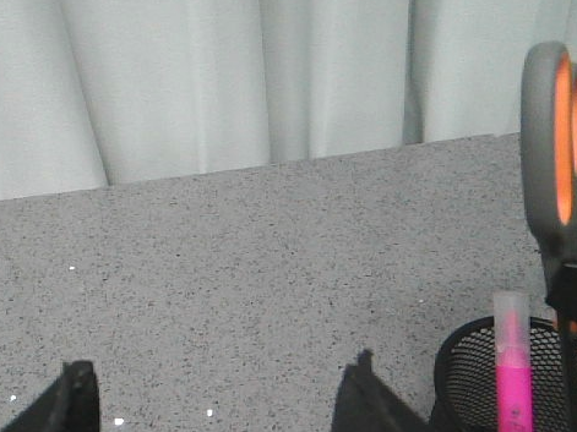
Fill the blank with left or right so the sentence is correct for the camera view: 'The gripper is not to the ___ of the scissors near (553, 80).'
A) right
B) left
A)
If the scissors were knocked straight sideways toward the farther of the photo's left and right edges, which edge would it head for, left or right?
A) left
B) right
A)
